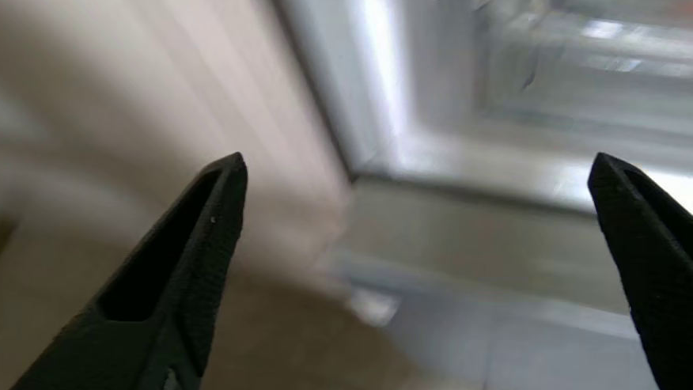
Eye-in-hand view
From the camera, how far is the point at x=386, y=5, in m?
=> 0.219
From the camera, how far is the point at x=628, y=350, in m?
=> 0.331
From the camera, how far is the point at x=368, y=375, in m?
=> 1.023
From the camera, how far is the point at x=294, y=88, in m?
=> 0.318
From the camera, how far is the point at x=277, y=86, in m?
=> 0.318
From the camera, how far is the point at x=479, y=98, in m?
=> 0.297
